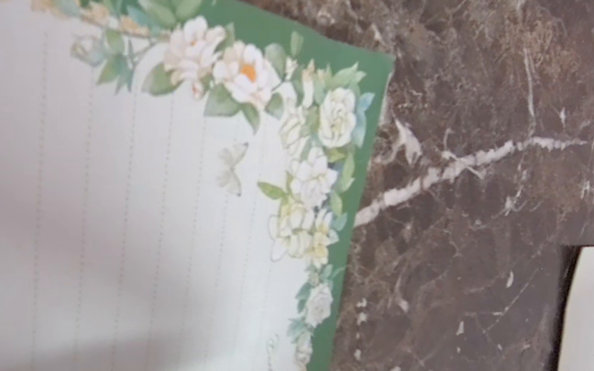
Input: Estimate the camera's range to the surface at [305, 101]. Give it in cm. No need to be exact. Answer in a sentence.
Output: Along the camera's viewing axis, the surface at [305, 101] is 14 cm out.
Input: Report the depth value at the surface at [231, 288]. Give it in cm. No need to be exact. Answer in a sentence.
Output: Seen from the camera, the surface at [231, 288] lies at a depth of 12 cm.
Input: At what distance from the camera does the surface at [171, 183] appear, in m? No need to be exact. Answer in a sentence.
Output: The camera sees the surface at [171, 183] at a depth of 0.10 m.
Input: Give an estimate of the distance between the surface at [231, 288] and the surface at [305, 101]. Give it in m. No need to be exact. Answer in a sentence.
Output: Measured point to point, the surface at [231, 288] and the surface at [305, 101] are 0.05 m apart.
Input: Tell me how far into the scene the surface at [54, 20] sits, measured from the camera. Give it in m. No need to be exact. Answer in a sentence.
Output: The surface at [54, 20] appears at a camera distance of 0.08 m.
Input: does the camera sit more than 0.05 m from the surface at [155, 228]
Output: yes
